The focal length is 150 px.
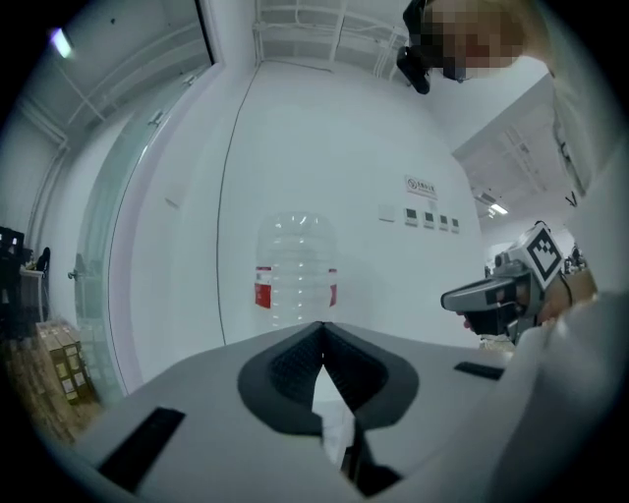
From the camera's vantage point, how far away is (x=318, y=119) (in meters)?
0.715

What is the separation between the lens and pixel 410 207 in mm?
710

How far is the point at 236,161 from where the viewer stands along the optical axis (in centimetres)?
61.0

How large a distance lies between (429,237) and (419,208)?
170mm

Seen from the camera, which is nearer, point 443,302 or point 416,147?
point 443,302

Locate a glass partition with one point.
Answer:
(108, 246)

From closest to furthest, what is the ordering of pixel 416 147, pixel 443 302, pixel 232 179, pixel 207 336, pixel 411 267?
pixel 443 302
pixel 207 336
pixel 232 179
pixel 411 267
pixel 416 147

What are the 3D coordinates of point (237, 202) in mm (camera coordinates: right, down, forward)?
(-343, -211, 587)

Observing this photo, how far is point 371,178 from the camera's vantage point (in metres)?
0.699

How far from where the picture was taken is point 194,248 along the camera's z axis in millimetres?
531

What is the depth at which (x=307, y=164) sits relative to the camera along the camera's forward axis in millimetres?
659

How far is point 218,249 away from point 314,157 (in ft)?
2.020

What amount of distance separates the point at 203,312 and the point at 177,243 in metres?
0.330

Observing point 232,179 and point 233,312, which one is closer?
point 233,312

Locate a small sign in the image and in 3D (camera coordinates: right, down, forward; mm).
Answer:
(420,186), at (626, -393, 745)

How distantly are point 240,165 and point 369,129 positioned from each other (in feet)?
2.640

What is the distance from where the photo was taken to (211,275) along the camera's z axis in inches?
20.86

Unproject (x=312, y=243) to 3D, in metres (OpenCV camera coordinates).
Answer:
(-0.010, -0.020, 0.367)

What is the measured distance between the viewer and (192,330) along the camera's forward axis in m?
0.480
